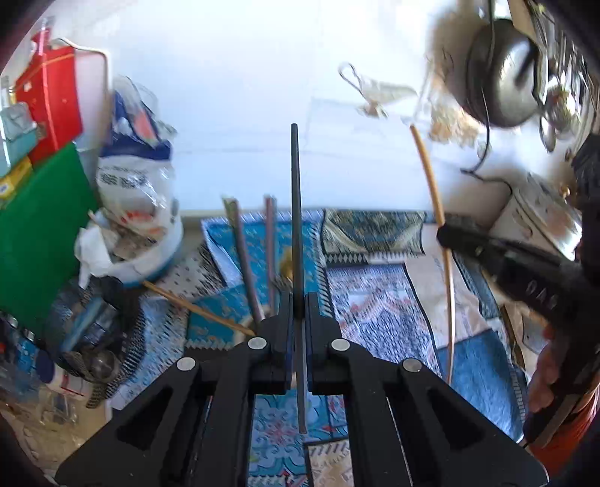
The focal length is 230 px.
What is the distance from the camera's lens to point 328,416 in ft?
0.796

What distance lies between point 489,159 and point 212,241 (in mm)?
623

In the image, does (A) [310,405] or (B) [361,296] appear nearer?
(A) [310,405]

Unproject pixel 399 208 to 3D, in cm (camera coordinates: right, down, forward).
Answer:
(21.4, -7.2, 46.5)

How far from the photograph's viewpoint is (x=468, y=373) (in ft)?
0.919

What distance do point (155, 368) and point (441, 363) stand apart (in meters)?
0.458

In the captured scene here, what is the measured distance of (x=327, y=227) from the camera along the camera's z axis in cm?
46.6

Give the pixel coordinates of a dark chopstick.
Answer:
[295, 209]

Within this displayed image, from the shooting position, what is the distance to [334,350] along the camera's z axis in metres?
0.076

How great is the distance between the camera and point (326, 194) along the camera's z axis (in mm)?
430

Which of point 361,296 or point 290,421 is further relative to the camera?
point 361,296

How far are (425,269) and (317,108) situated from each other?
0.383 m

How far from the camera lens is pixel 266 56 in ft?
0.795

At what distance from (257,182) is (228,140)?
9.5cm

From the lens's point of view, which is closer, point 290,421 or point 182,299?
point 290,421

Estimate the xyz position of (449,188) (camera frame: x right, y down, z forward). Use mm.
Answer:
(333, -118, 430)

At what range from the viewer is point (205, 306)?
33.8 cm

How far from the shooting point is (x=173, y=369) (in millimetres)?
61
